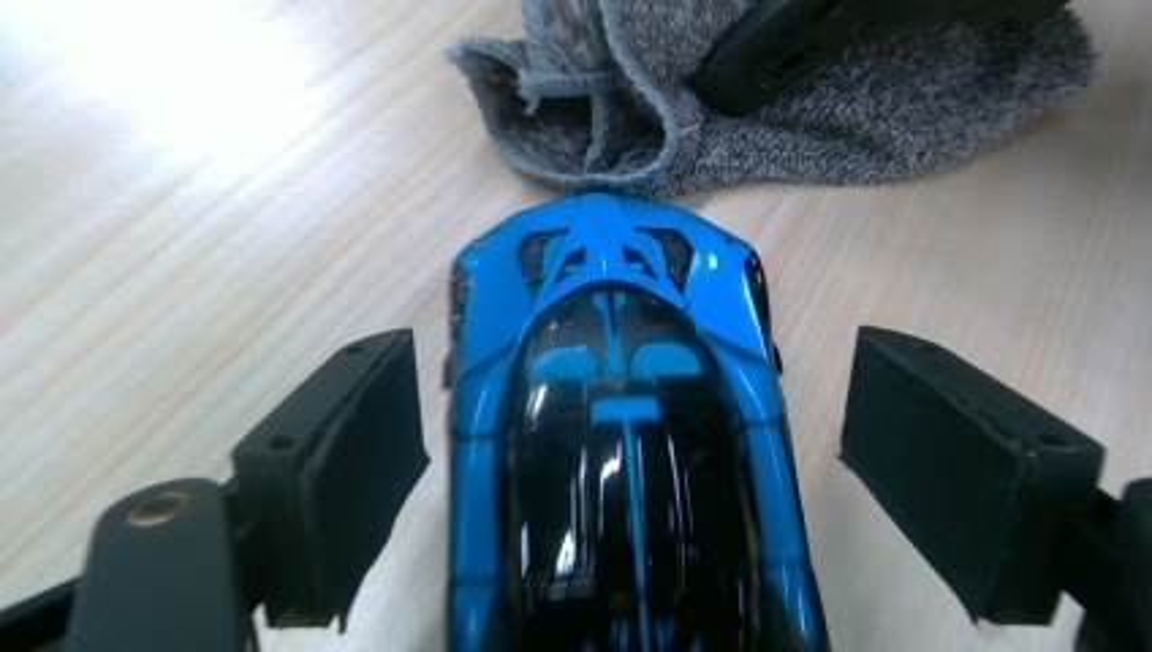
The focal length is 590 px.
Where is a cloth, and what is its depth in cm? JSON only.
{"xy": [599, 120], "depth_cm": 15.2}
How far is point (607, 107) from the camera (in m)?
0.149
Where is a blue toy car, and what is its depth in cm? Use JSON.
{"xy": [628, 544], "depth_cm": 7.7}
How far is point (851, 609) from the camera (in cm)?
12.0
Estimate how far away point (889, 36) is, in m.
0.159
